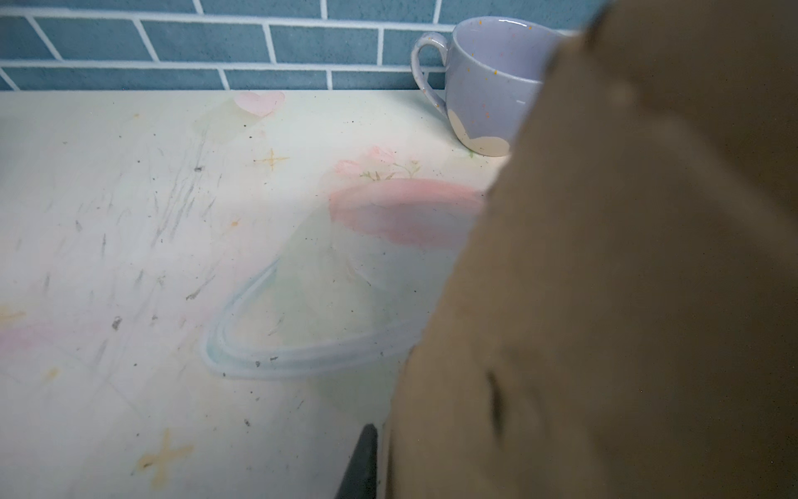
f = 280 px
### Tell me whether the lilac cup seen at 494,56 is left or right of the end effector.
Right

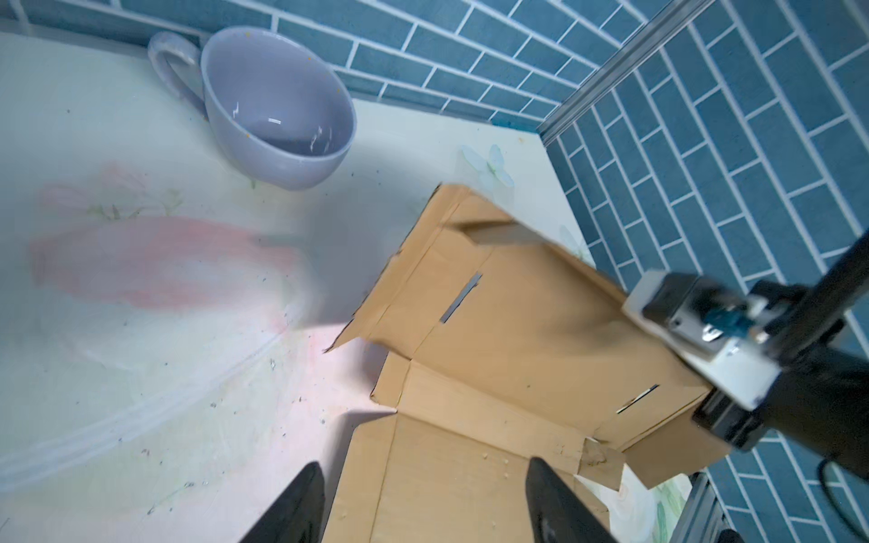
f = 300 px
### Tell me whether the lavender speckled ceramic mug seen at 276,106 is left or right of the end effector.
Left

